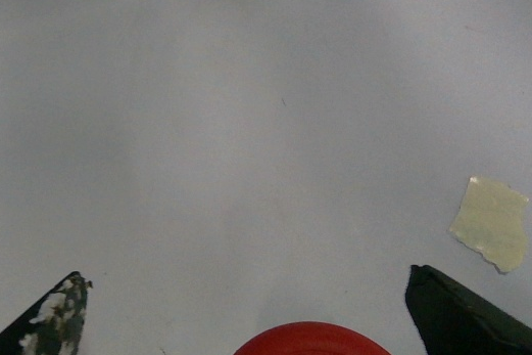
Does the ray from the fingers go within 0.05 meters of the tape scrap?
nope
Estimate how much forward motion is left before the fingertips draw level with the tape scrap. In m, please. Number only.
0.051
